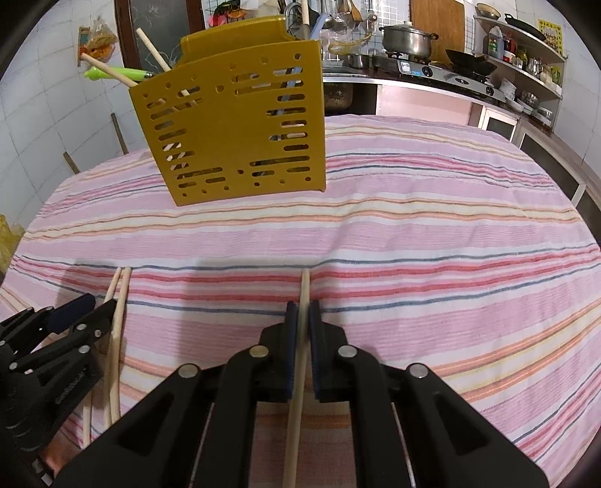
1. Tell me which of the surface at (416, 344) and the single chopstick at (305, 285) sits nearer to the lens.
The surface at (416, 344).
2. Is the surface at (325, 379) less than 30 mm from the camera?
No.
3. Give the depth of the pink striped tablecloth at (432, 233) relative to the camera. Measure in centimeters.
Around 15.4 cm.
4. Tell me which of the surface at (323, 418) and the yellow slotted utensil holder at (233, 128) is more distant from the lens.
The yellow slotted utensil holder at (233, 128).
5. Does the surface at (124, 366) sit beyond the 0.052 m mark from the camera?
Yes.
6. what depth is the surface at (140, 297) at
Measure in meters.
Around 0.136 m.
